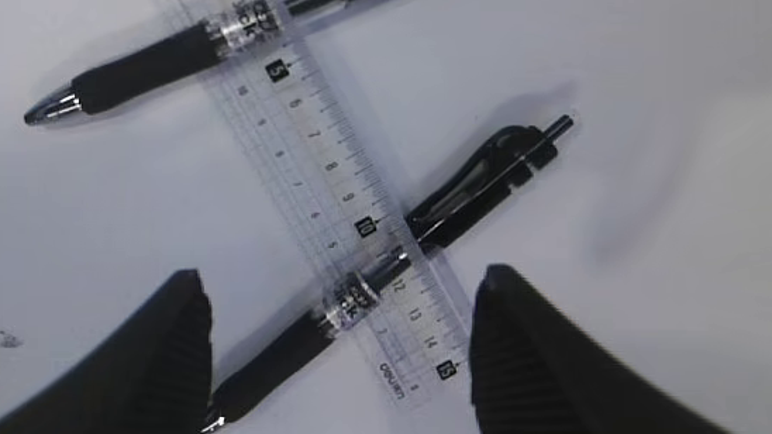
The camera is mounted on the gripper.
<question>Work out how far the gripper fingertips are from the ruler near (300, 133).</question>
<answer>7.1 cm.</answer>
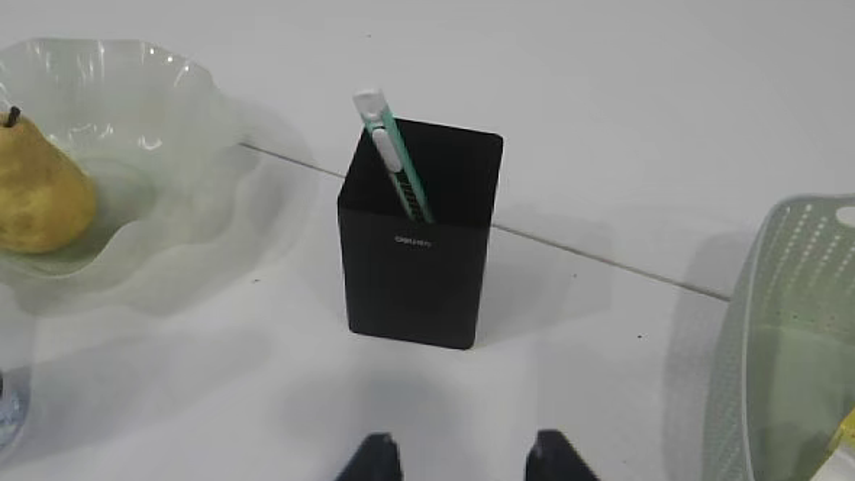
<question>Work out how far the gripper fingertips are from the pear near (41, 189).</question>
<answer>38.4 cm.</answer>
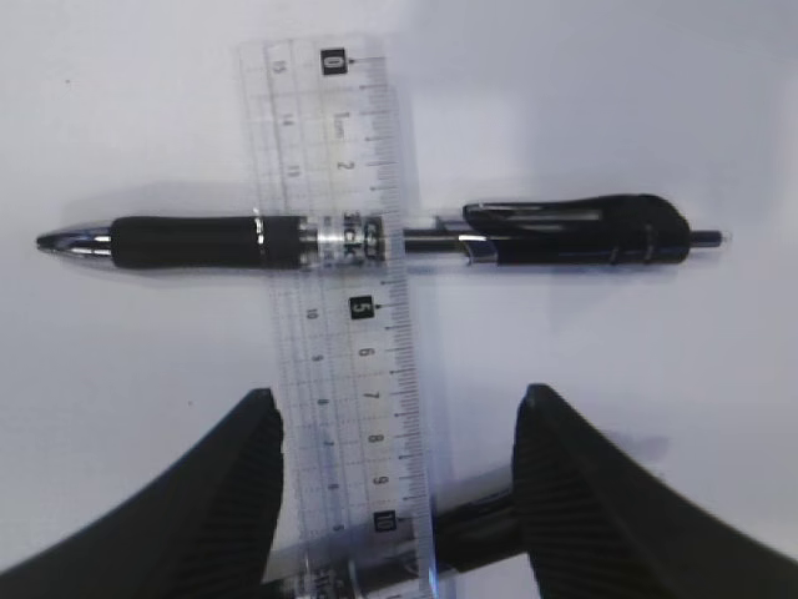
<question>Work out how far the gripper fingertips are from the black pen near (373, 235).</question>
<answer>3.5 cm.</answer>
